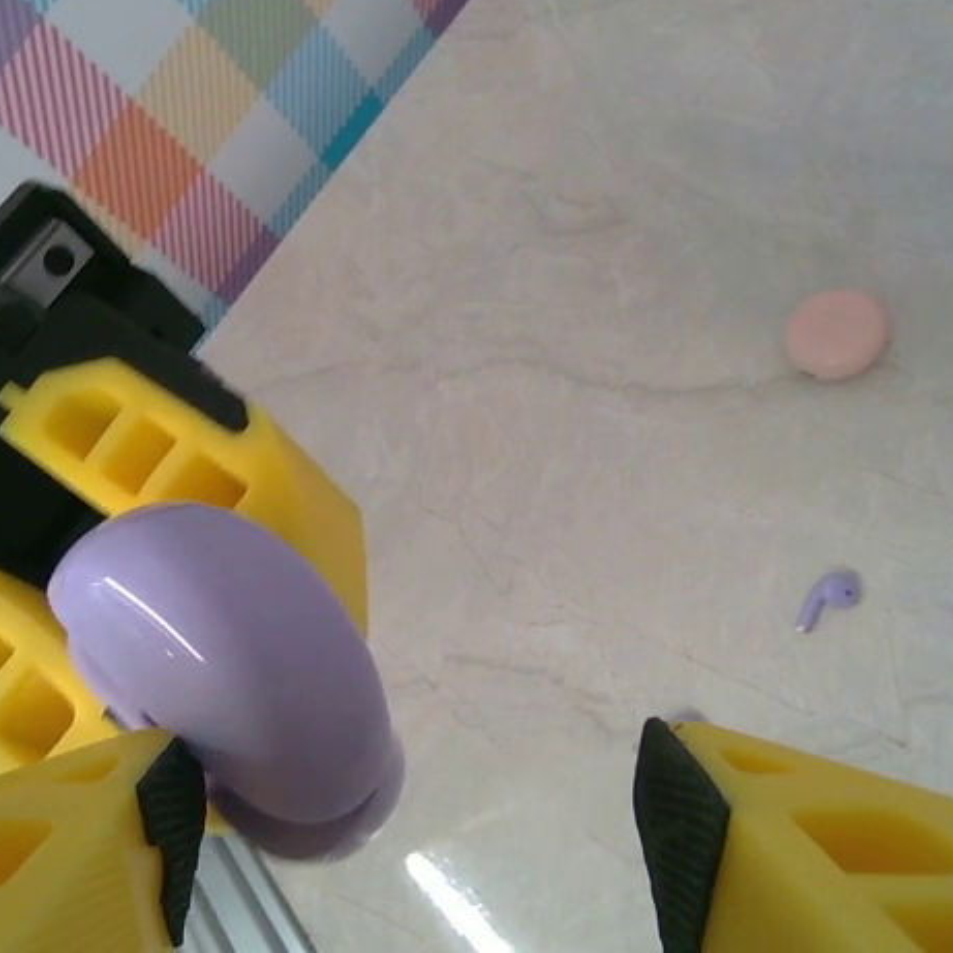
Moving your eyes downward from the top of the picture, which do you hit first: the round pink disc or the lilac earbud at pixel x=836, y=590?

The round pink disc

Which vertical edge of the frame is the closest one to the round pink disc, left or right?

Right

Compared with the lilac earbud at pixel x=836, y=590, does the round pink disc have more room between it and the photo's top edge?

No

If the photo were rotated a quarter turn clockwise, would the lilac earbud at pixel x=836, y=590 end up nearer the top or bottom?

Bottom

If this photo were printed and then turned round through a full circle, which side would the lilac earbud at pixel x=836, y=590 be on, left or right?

Right

